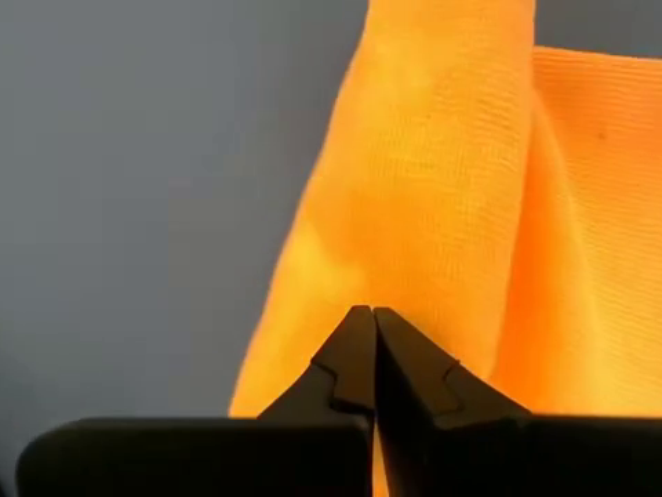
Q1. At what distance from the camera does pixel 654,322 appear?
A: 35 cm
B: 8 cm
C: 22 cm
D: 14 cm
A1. D: 14 cm

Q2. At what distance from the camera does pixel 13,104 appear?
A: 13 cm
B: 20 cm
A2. B: 20 cm

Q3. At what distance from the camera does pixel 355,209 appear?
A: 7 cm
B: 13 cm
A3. B: 13 cm

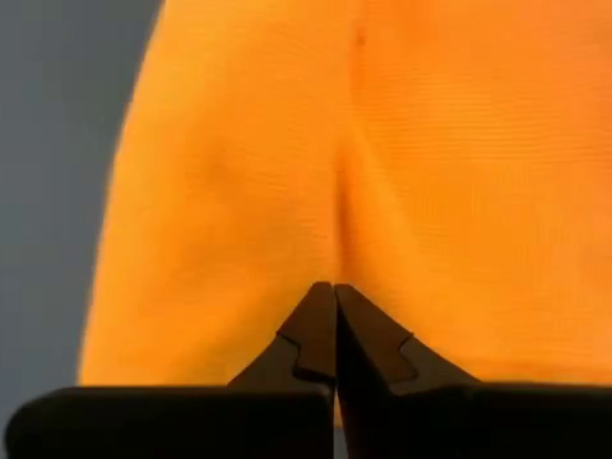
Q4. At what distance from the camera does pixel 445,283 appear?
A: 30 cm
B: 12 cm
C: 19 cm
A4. B: 12 cm

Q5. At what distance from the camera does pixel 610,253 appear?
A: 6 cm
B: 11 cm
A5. B: 11 cm

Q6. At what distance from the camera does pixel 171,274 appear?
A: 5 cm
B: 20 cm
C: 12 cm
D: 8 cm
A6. C: 12 cm

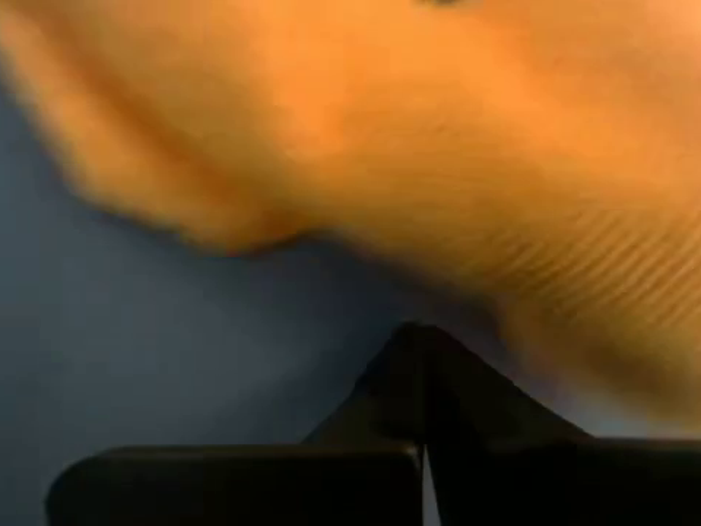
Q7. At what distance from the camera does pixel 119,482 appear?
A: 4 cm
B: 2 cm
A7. A: 4 cm

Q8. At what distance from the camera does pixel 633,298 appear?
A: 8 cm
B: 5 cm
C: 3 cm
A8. A: 8 cm

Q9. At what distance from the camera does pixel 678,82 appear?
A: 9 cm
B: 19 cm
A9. A: 9 cm

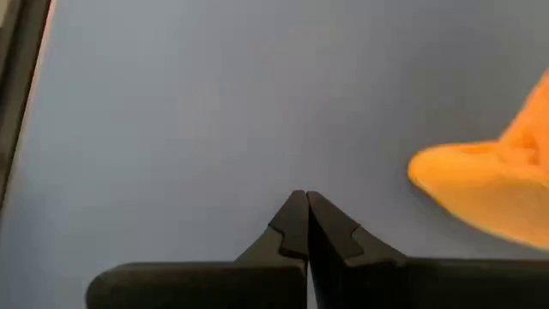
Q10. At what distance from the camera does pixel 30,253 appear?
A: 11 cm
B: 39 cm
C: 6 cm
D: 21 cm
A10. A: 11 cm

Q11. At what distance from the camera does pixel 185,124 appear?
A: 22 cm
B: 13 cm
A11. B: 13 cm

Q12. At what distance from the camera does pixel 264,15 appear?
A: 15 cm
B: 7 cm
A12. A: 15 cm

